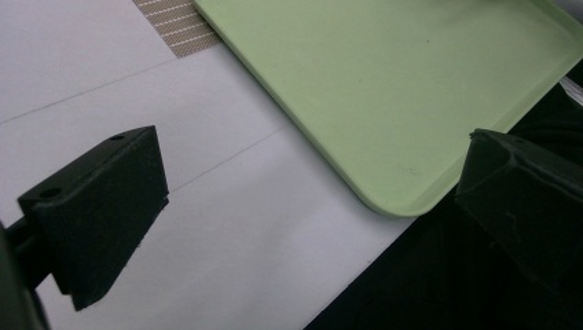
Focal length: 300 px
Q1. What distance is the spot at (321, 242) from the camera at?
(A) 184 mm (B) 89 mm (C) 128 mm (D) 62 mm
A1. (A) 184 mm

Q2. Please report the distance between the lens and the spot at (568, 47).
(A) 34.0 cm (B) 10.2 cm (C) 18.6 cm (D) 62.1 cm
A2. (A) 34.0 cm

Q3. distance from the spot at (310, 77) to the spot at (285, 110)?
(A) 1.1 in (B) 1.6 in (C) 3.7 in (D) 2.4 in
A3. (B) 1.6 in

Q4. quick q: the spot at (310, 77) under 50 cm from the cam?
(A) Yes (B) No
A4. (A) Yes

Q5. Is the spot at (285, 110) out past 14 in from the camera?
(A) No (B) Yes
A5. (A) No

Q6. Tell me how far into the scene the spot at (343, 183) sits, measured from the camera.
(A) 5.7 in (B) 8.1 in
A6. (B) 8.1 in

